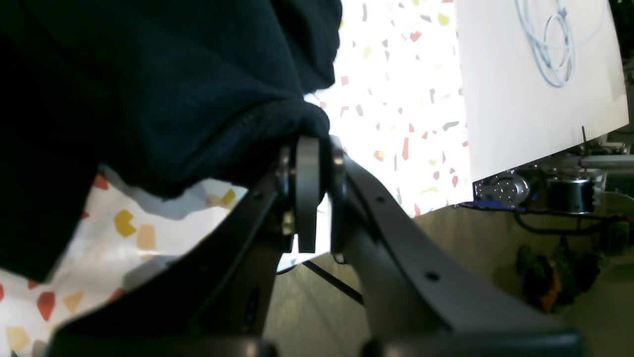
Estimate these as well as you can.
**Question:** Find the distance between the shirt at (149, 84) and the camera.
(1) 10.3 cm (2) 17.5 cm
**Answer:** 1

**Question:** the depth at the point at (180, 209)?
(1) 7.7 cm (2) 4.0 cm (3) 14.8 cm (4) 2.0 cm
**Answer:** 3

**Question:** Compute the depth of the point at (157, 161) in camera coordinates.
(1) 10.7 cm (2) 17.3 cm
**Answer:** 1

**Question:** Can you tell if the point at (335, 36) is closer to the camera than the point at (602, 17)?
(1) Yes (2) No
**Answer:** 1

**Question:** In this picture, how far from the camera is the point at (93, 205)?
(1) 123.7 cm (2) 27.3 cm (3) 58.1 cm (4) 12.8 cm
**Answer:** 4

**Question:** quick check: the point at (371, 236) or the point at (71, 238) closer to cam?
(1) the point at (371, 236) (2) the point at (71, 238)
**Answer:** 1

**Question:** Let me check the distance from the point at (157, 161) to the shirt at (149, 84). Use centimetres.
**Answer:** 3.0 cm

